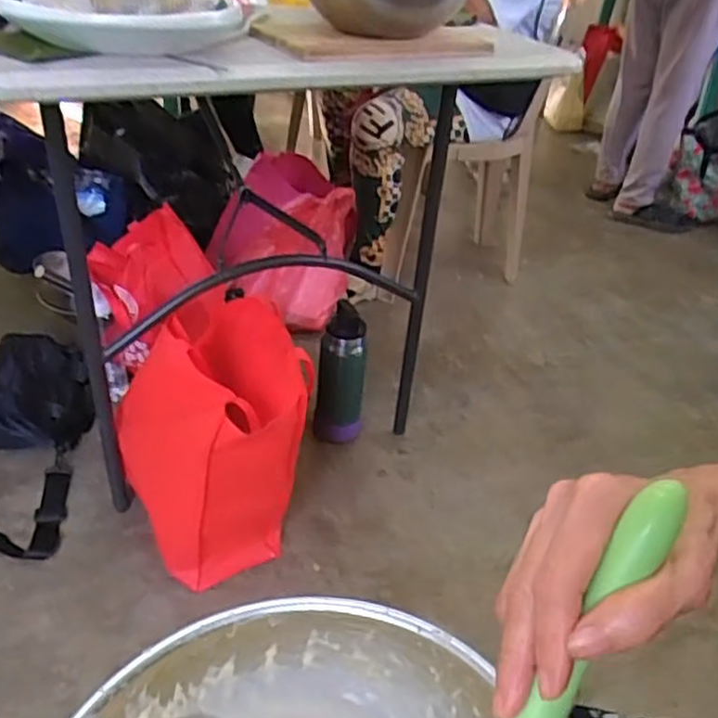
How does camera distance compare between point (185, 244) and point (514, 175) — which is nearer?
point (185, 244)

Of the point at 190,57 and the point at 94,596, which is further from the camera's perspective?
the point at 94,596

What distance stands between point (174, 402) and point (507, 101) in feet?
3.717

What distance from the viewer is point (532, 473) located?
1428 millimetres

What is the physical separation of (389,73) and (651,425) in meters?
1.163

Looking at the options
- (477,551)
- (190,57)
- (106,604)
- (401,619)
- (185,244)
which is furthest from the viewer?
(185,244)

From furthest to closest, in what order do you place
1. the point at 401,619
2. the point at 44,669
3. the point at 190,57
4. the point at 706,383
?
the point at 706,383 → the point at 44,669 → the point at 190,57 → the point at 401,619

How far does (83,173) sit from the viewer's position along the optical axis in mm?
2172

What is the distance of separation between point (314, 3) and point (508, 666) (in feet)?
2.915

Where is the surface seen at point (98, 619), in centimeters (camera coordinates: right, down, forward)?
(-40.3, 40.5, 107.5)

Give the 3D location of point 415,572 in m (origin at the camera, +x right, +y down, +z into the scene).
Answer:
(0.098, 0.374, 1.211)

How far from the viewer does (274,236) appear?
1844 mm

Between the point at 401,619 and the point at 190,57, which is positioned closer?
the point at 401,619

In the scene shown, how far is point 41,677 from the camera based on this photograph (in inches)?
38.46

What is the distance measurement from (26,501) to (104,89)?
810 mm

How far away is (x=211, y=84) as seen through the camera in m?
0.771

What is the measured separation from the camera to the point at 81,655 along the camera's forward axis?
1.013 meters

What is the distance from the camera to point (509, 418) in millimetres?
1594

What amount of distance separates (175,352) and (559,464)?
2.803 ft

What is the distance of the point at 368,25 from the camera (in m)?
0.882

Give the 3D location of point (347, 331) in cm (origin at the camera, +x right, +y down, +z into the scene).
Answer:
(-2.1, -4.9, 132.8)

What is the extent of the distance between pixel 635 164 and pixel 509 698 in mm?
2742

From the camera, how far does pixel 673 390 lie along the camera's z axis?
1816mm
